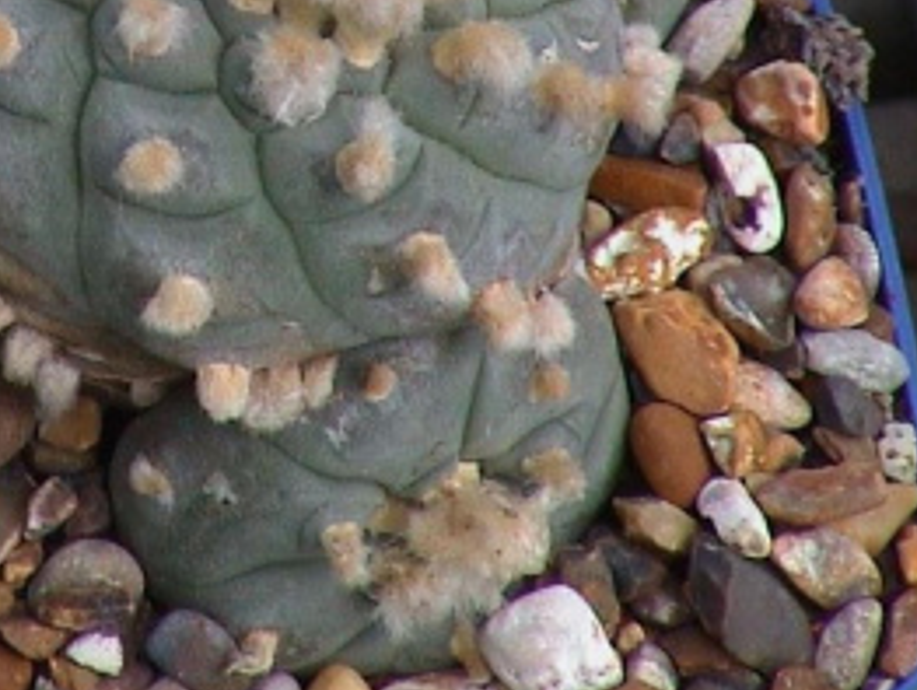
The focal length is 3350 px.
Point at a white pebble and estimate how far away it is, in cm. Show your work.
Pixel: (551, 649)
Edge pixels: (488, 621), (617, 684)
Span in the image = sqrt((617 - 488)**2 + (684 - 621)**2) = 144 px
Real span ~ 1.1 cm
Distance = focal length * real span / span in the image = 3350 * 1.1 / 144 = 25.6 cm
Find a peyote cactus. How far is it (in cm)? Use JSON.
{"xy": [155, 120], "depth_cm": 23.0}
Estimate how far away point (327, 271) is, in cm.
23.6
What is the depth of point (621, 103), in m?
0.241
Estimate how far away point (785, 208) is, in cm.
28.8
